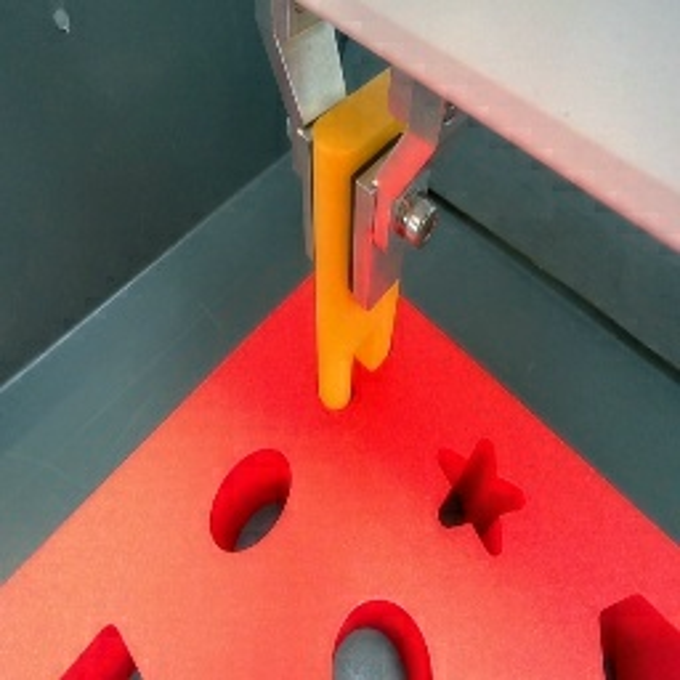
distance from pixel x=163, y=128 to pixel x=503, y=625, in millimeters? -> 274 mm.
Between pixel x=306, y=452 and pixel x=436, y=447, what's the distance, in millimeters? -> 57 mm.
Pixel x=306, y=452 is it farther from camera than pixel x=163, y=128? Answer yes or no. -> No.
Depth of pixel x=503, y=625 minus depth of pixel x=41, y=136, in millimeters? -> -70 mm.
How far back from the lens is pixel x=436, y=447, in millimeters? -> 181 mm.
